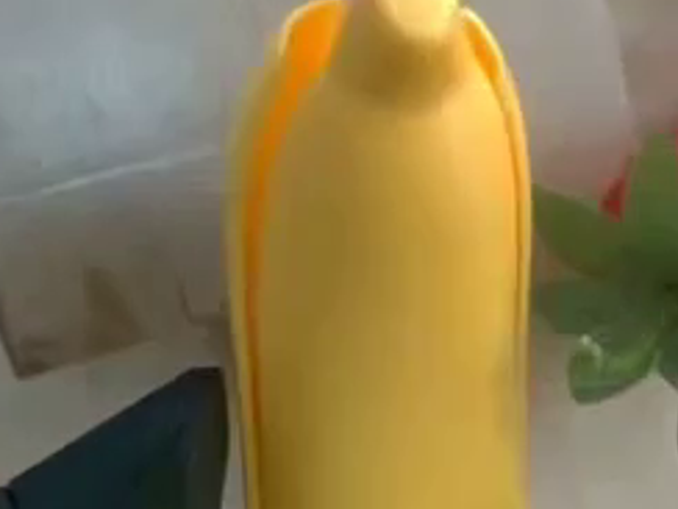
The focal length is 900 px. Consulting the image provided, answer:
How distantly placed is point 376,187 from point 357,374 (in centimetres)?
1.8

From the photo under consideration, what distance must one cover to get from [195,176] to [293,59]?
0.03 m

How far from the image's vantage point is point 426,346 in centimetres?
8.7

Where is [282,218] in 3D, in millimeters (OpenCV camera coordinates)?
(-5, -3, 88)

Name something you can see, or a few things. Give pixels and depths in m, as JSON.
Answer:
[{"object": "banana", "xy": [376, 357], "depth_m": 0.087}]

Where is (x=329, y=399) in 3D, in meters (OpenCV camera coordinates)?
(-0.001, 0.014, 0.089)

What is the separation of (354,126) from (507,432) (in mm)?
36

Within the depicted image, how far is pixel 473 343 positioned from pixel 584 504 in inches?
2.07

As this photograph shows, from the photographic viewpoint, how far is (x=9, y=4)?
109 millimetres

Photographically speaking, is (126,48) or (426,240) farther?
(126,48)

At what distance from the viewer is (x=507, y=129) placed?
0.286 ft

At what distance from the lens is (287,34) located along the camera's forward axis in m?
0.09

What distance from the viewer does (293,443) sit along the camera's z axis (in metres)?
0.09

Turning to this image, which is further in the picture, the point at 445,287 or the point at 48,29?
the point at 48,29

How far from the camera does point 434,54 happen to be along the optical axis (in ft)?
0.26

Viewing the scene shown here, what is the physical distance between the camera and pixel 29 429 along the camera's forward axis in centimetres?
12.0

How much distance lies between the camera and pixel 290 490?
0.305 feet
